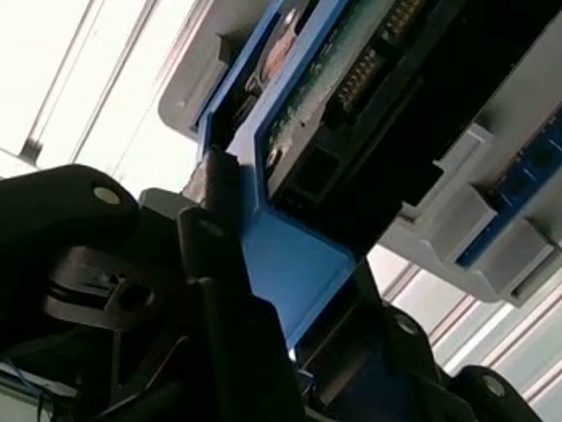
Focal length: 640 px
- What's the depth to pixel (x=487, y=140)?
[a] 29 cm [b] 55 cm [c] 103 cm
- a
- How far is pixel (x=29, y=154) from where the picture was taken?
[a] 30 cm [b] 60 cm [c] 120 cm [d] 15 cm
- a
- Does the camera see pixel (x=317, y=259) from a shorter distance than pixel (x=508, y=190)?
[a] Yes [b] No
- a
